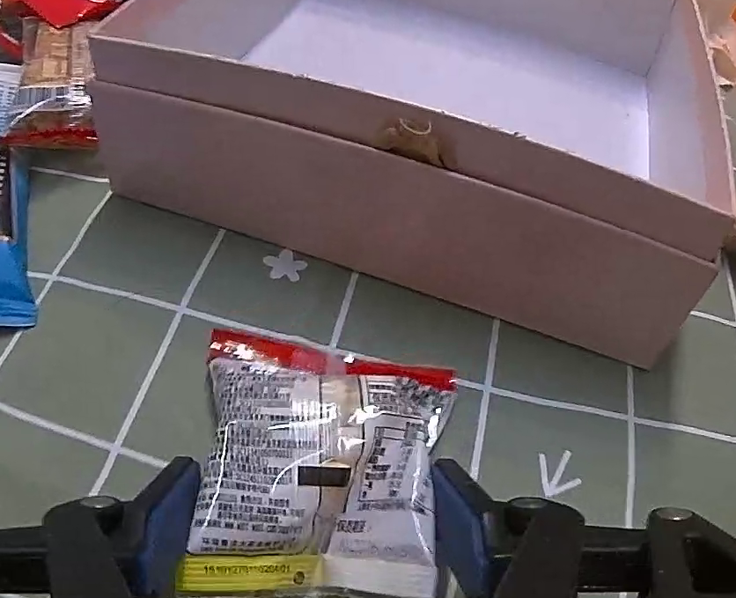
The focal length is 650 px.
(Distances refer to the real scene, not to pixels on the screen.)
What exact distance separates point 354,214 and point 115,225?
0.284ft

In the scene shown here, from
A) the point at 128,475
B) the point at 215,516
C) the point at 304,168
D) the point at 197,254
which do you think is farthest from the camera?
the point at 197,254

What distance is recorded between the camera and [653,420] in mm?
189

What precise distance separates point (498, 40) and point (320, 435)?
25.2 centimetres

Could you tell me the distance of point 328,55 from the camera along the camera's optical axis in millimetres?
295

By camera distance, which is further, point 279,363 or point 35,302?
point 35,302

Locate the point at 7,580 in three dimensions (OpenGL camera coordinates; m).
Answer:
(-0.049, -0.039, -0.075)

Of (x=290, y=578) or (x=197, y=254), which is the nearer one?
(x=290, y=578)

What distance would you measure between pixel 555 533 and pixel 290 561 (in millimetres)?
68

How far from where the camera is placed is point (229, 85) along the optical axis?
0.18 meters

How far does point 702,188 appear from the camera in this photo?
18.4 centimetres

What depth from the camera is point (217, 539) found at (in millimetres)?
132

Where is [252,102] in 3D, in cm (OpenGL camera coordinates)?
(-3.3, 5.7, -18.3)

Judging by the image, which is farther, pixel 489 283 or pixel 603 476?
pixel 489 283

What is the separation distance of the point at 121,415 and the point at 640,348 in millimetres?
157

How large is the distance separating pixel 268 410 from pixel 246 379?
14 millimetres

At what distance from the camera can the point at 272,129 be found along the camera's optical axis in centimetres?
18.6

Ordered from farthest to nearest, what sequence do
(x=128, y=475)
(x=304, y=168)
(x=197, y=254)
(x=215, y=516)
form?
(x=197, y=254)
(x=304, y=168)
(x=128, y=475)
(x=215, y=516)

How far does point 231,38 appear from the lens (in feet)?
0.88

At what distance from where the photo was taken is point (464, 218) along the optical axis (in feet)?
0.61

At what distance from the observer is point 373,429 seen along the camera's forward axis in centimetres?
14.7

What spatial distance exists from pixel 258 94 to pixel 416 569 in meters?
0.13

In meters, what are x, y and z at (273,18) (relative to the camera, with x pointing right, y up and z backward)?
(-0.044, 0.138, -0.299)
